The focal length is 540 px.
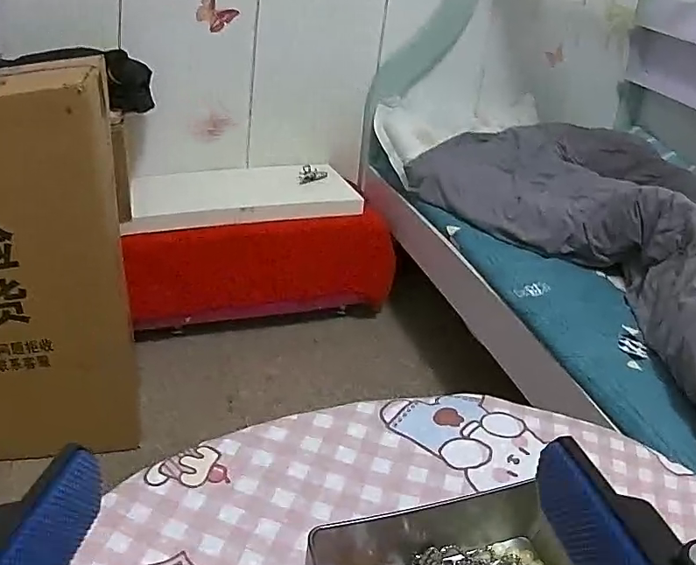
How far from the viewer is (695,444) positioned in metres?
0.73

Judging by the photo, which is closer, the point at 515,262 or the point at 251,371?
the point at 515,262

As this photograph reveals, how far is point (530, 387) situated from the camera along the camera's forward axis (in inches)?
40.88

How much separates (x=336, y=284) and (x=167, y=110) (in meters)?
0.71

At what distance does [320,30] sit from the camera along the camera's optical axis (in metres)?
1.50

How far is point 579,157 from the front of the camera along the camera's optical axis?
1484 mm

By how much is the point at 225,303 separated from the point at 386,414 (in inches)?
44.88

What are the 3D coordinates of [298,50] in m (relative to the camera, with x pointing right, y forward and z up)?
(-0.140, 1.511, 0.695)

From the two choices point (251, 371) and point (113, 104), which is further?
point (251, 371)

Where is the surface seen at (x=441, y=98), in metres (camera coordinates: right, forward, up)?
(0.318, 1.731, 0.618)

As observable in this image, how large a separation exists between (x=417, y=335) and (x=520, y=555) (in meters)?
1.37

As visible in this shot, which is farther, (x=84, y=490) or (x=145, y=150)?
(x=145, y=150)

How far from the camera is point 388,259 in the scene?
1.57 m

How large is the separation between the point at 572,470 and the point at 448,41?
1753mm

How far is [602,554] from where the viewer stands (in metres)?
0.08

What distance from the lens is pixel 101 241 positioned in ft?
2.94

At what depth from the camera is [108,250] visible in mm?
923
